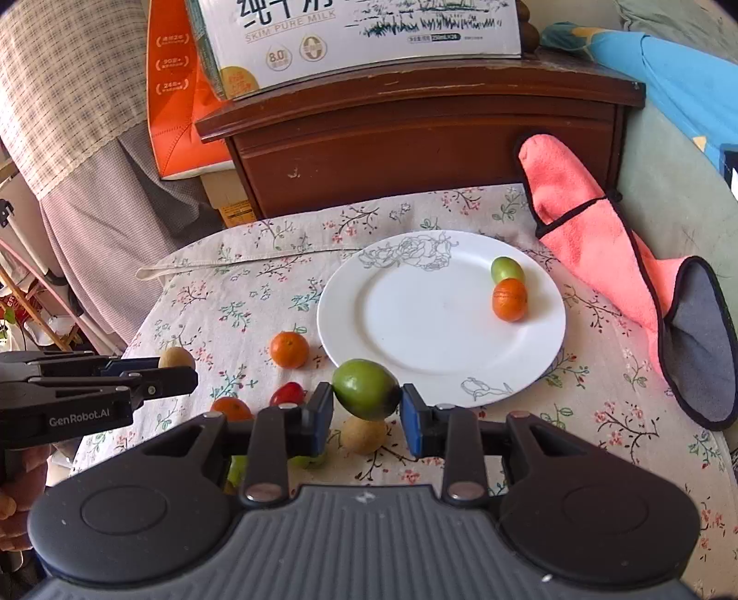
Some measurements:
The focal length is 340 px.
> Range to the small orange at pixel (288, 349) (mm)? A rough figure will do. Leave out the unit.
256
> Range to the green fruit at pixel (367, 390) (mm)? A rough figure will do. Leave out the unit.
137
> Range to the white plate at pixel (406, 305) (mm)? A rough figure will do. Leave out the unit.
291
